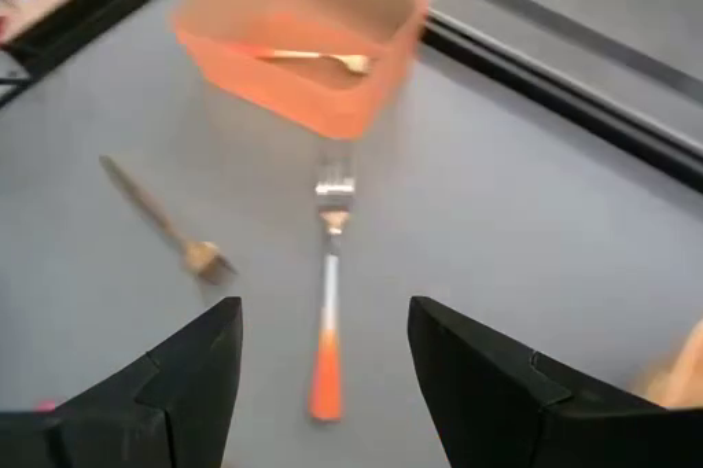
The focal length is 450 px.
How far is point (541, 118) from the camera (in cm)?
35.0
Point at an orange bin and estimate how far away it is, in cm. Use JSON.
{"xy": [328, 98], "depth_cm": 32.0}
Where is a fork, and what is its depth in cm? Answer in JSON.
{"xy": [334, 190], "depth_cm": 35.1}
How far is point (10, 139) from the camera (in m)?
0.425
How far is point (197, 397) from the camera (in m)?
0.068
